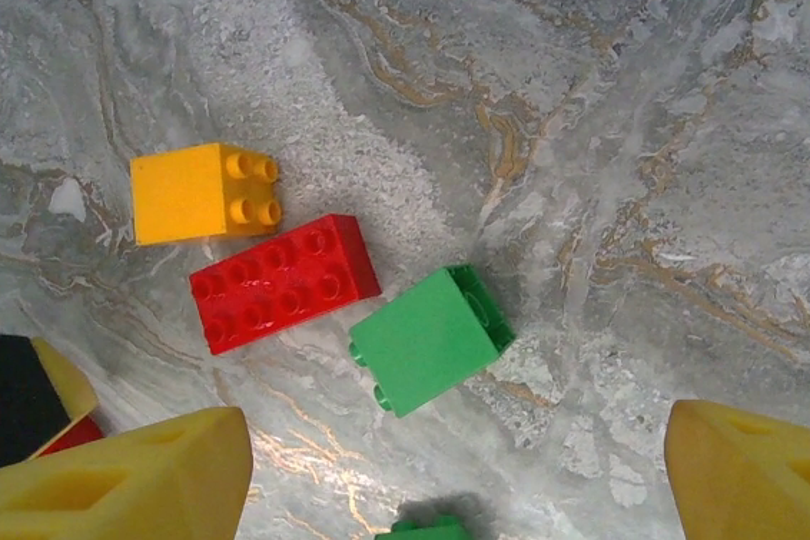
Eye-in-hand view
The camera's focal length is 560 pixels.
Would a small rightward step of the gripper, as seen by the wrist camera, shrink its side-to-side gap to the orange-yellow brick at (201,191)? No.
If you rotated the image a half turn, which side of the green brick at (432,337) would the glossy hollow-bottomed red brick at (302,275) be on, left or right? Right.
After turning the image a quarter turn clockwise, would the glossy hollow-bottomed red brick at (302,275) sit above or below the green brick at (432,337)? Above.
